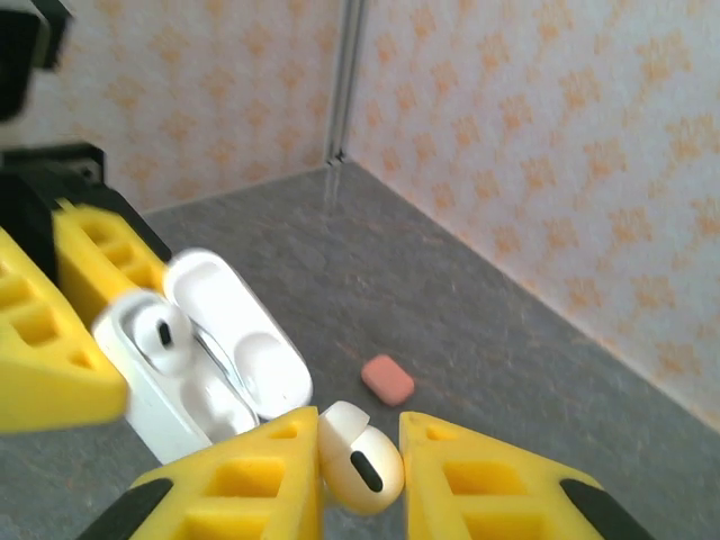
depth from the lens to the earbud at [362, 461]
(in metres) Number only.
0.084
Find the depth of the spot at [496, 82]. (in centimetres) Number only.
64.9
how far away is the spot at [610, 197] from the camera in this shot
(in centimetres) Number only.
57.9
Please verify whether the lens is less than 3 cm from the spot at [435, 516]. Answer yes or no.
No.
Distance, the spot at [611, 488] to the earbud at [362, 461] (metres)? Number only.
0.506
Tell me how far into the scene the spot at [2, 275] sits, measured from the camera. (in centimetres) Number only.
12.6
